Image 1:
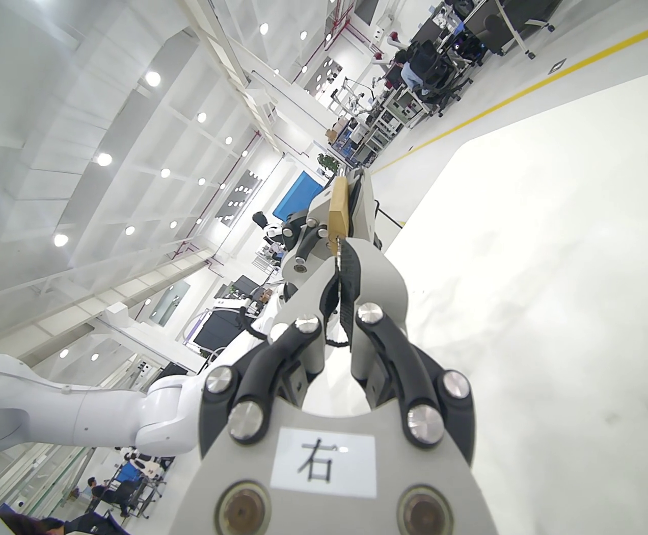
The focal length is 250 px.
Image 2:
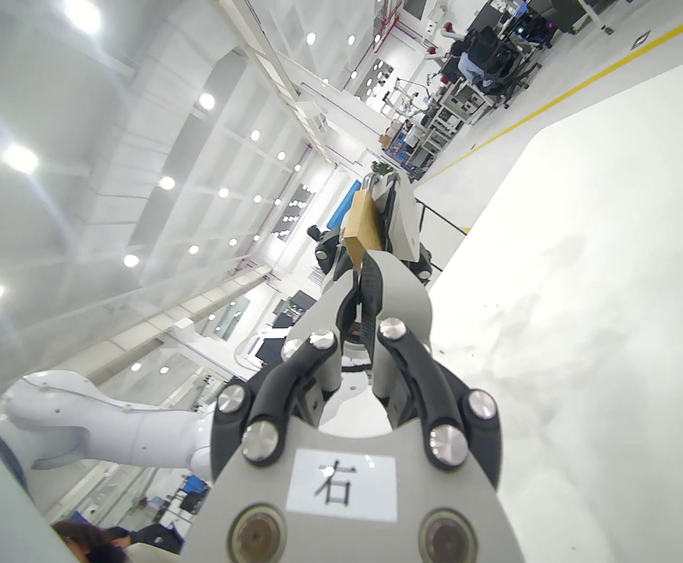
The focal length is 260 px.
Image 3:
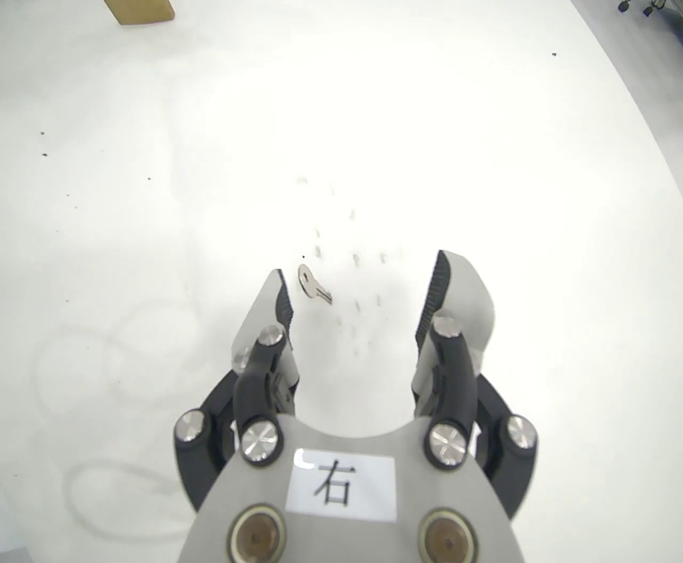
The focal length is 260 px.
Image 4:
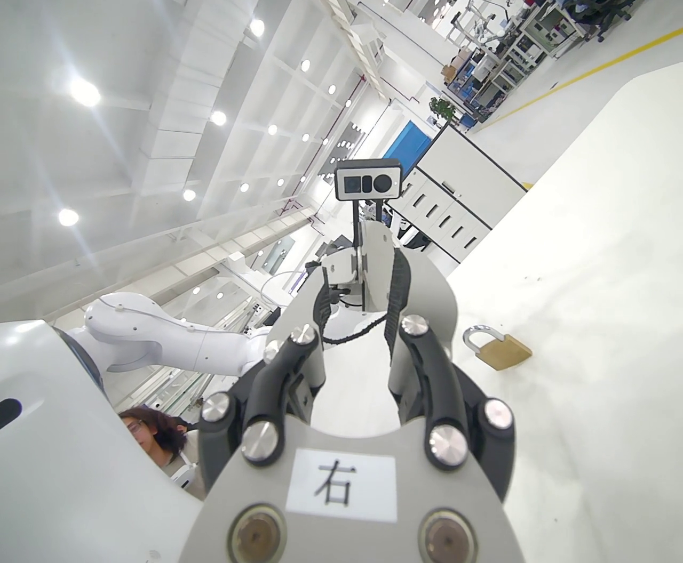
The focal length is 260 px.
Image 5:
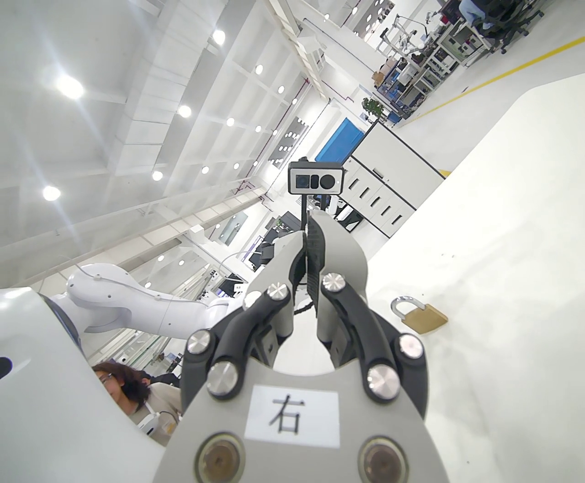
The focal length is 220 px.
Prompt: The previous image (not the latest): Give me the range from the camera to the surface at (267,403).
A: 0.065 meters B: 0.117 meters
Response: A

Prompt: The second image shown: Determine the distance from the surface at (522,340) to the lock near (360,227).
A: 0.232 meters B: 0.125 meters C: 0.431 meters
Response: A

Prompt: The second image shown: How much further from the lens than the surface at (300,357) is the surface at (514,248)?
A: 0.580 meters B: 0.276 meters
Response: B

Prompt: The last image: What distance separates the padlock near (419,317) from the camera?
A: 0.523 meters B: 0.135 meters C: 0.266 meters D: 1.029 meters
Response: C

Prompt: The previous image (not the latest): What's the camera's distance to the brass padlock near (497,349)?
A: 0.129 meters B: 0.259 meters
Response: B

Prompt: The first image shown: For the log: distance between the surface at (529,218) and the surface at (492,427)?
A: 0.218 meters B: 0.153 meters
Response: A

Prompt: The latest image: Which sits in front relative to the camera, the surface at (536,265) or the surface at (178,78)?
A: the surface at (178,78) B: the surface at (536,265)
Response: B

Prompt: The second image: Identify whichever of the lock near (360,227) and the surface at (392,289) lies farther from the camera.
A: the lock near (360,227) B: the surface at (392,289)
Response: A

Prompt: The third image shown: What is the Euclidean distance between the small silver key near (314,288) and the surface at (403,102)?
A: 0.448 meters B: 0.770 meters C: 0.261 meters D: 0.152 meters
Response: D

